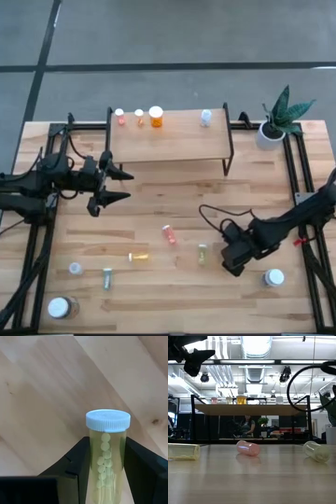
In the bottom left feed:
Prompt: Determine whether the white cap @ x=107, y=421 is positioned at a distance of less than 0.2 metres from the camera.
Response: Yes.

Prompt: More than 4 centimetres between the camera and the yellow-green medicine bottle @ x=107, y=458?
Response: Yes.

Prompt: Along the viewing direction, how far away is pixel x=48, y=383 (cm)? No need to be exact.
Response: 11

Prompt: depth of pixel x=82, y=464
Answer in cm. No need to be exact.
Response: 7

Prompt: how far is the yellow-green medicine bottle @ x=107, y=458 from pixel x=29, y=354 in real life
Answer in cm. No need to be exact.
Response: 9

